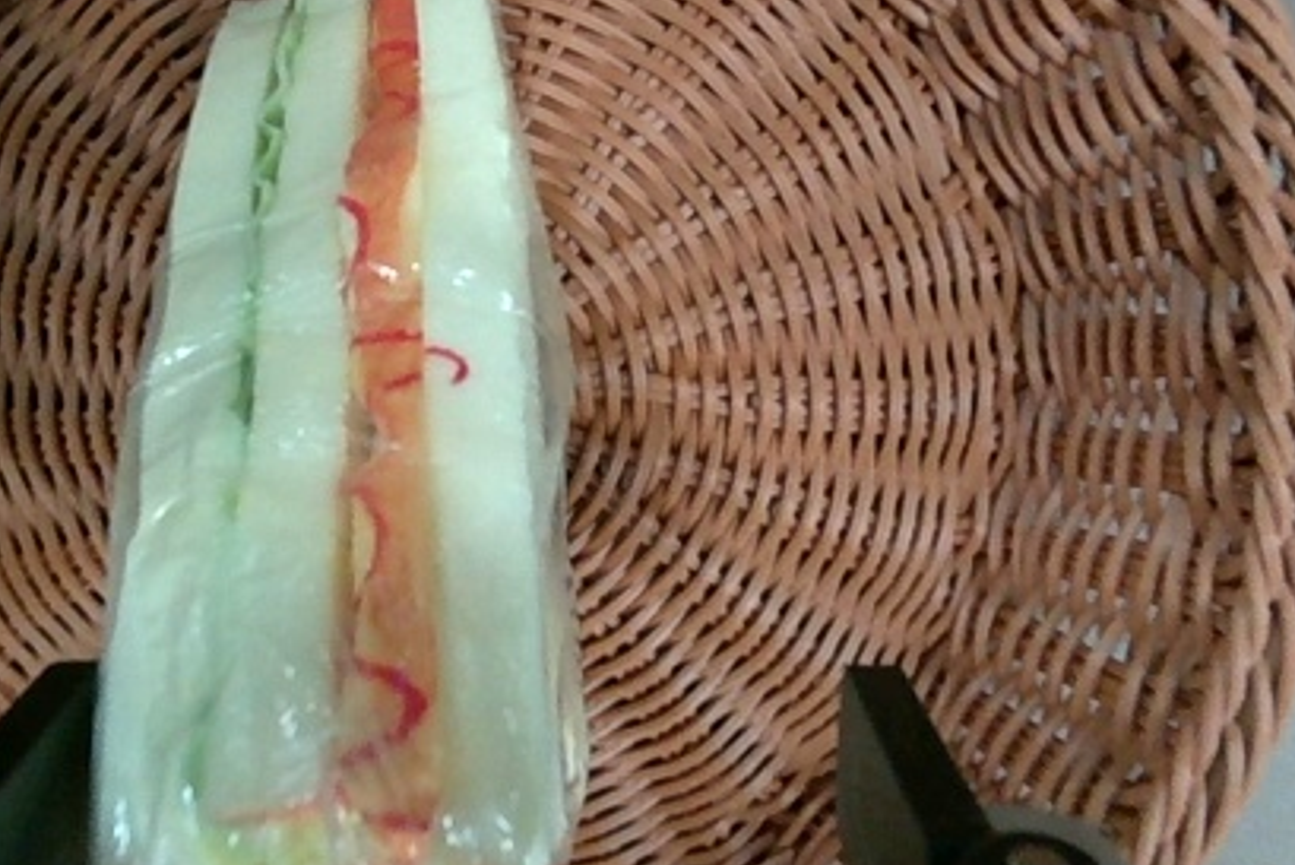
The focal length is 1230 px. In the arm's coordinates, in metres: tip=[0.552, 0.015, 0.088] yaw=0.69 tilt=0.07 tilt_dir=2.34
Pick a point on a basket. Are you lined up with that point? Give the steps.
Basket: at (926, 131)
Going straight down, the gripper lands at: (487, 682)
Gap right in the picture ≈ 0.077 m
Gap up in the picture ≈ 0.073 m
Picture right, in the arm's axes = (cos(yaw), sin(yaw)) = (cos(0.69), sin(0.69)) = (0.771, 0.637)
Picture up, in the arm's axes = (-sin(yaw), cos(yaw)) = (-0.637, 0.771)
Move = gap right * picture right + gap up * picture up = 0.077 * (0.771, 0.637) + 0.073 * (-0.637, 0.771) = (0.013, 0.105) m
Target = tip + move = (0.552, 0.015) + (0.013, 0.105) = (0.565, 0.120) m
Length of the move = sqrt(0.013^2 + 0.105^2) = 0.106 m
Lined up (within 0.02 m)? 0.106 >= 0.02, so no
